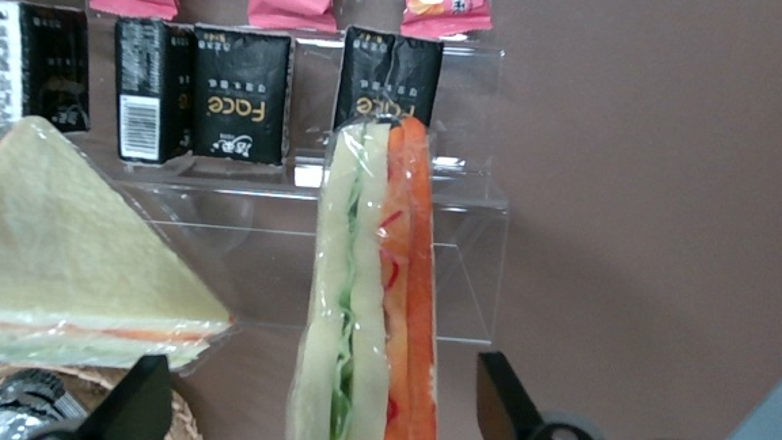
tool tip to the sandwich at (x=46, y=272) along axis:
5.6cm.
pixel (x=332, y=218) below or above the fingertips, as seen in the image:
Above.
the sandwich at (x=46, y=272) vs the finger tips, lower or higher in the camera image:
Higher.
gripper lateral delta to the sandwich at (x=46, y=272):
11.8cm to the left.
